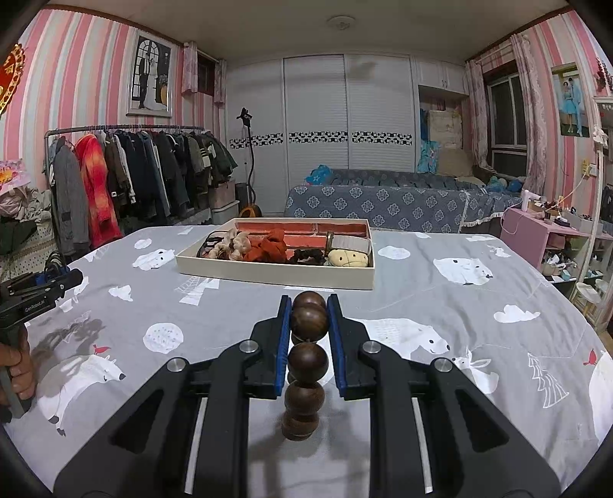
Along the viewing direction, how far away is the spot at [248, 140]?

approximately 3.36 meters

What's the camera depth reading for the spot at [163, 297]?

approximately 0.31 meters

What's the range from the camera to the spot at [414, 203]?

approximately 1.45 meters

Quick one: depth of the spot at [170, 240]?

approximately 0.54 meters

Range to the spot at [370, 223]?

approximately 1.54 meters

